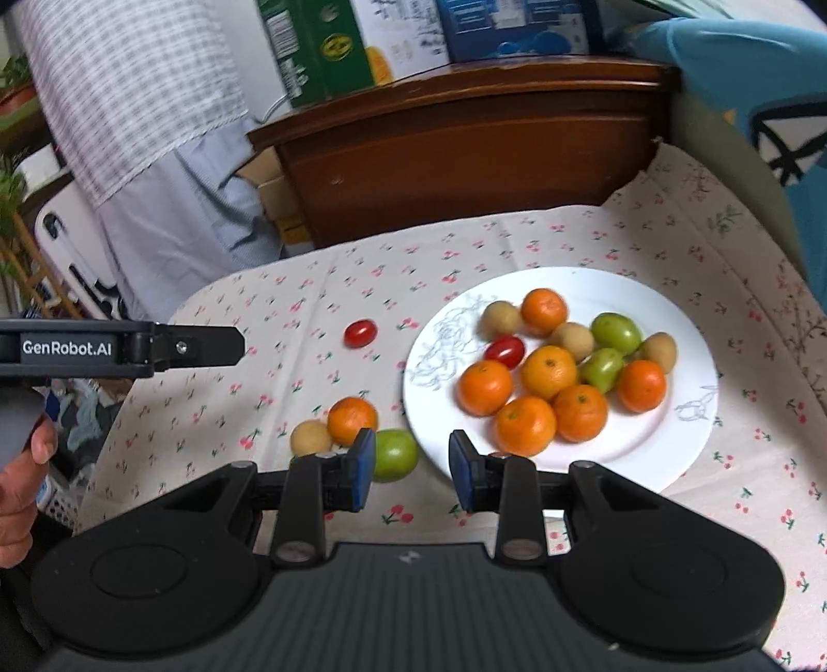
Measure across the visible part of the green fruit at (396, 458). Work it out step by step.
Physical span ≈ 3.0 cm
Edge pixels: (396, 428), (396, 480)
Span in pixels = 480 - 428 = 52 px
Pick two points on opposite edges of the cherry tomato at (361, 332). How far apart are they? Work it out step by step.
Physical span ≈ 2.9 cm
Edge pixels: (343, 342), (376, 325)
Span in pixels = √((376 - 343)² + (342 - 325)²) = 37 px
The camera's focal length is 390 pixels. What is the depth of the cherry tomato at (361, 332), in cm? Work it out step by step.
Distance from the camera = focal length × physical span / span in pixels = 390 × 2.9 / 37 = 30.6 cm
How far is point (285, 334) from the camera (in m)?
0.346
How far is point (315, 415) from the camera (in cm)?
26.7
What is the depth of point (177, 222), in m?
0.567
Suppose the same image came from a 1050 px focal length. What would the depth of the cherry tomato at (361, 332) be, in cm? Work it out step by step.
Distance from the camera = focal length × physical span / span in pixels = 1050 × 2.9 / 37 = 82.3 cm
